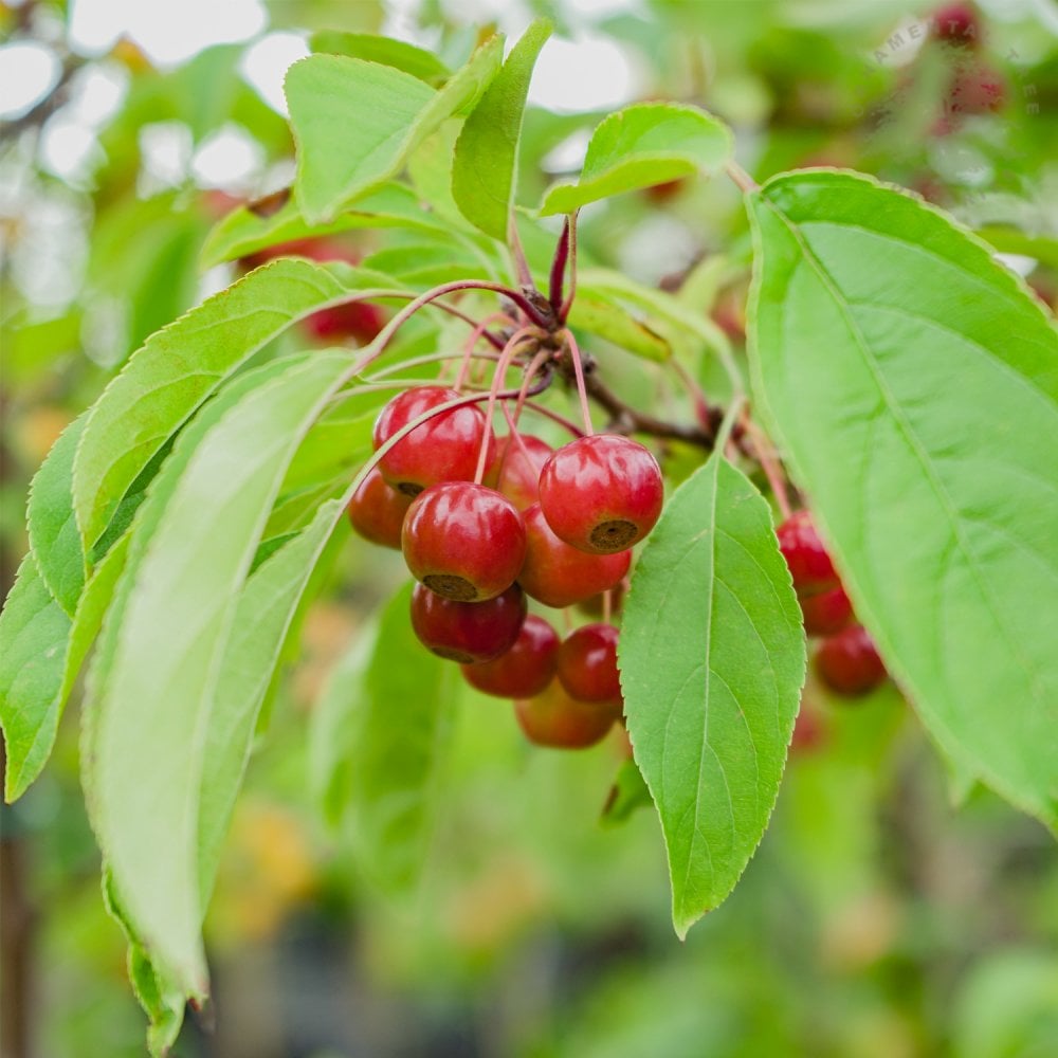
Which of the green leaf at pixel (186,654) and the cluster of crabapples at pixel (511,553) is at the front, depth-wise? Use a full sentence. The green leaf at pixel (186,654) and the cluster of crabapples at pixel (511,553) differ in depth, and the closer of them is the green leaf.
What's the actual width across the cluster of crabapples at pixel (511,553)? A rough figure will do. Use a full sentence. For the cluster of crabapples at pixel (511,553), the width is 3 centimeters.
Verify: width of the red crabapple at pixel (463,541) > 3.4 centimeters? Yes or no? no
